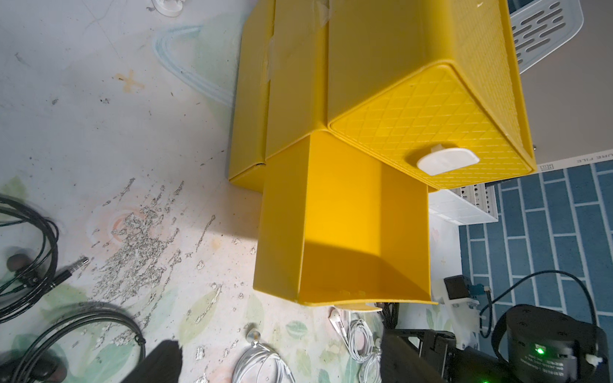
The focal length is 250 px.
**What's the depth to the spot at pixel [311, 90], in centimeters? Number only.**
18.3

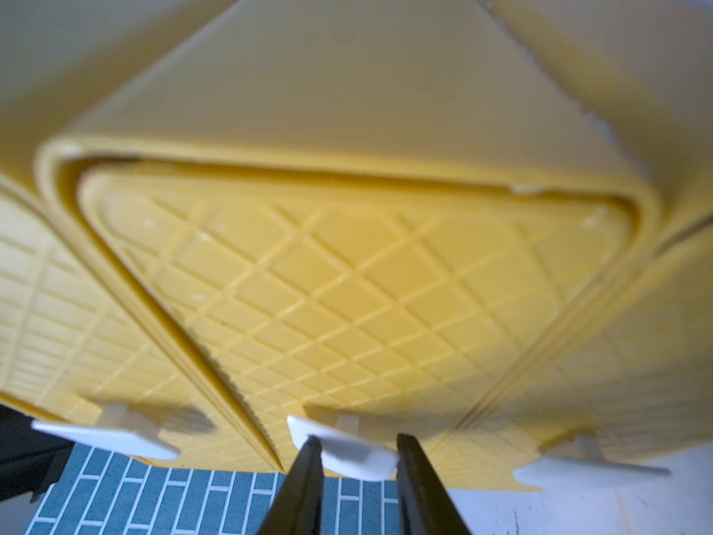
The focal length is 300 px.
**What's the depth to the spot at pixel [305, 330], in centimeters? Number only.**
6.1

